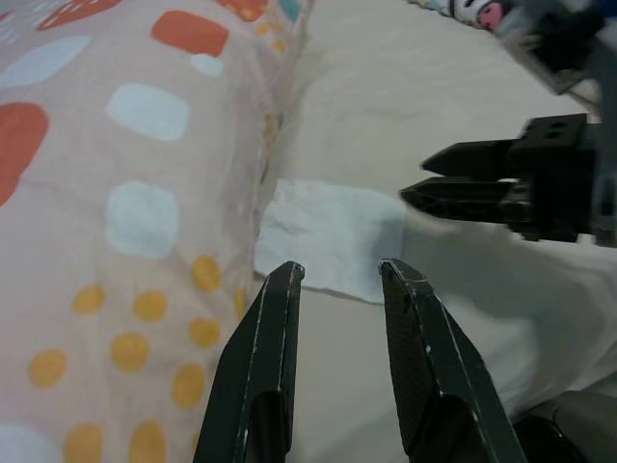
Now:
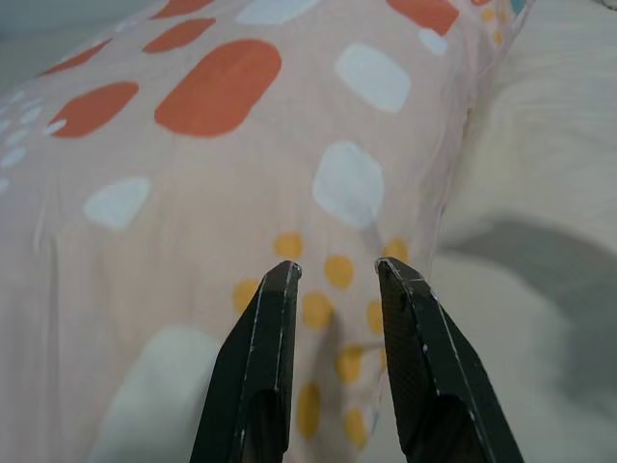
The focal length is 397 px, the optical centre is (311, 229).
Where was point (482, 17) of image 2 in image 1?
[256, 32]
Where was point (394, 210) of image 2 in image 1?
[196, 230]
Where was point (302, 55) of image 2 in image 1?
[70, 108]
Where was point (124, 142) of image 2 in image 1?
out of view
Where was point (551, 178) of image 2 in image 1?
[363, 153]
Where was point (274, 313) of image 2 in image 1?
on the gripper
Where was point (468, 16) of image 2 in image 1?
[240, 34]
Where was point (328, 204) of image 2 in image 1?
[125, 246]
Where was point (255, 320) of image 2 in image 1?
on the gripper
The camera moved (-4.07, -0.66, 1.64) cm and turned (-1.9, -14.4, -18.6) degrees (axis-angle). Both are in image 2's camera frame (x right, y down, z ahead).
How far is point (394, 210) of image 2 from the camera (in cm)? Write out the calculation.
Match in image 1: (196, 230)
Lens distortion: small
Corrected for the turn = (196, 230) rotated by (1.9, 14.4, 18.6) degrees = (305, 198)
Disparity in x = 305 - 394 = -89 px
Pixels from centre = 305 - 311 = -6 px
Depth = (focal length * move right - pixels from centre * move ahead) / disparity = (397 * (-4.07) - (-6) * 1.64) / (-89) = (-1615.79 - (-9.84)) / (-89) = -1605.95 / (-89) = 18.0 cm
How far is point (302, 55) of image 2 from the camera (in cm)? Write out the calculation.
Match in image 1: (70, 108)
Lens distortion: small
Corrected for the turn = (70, 108) rotated by (1.9, 14.4, 18.6) degrees = (234, 56)
Disparity in x = 234 - 302 = -68 px
Pixels from centre = 234 - 311 = -77 px
Depth = (focal length * move right - pixels from centre * move ahead) / disparity = (397 * (-4.07) - (-77) * 1.64) / (-68) = (-1615.79 - (-126.28)) / (-68) = -1489.51 / (-68) = 21.9 cm
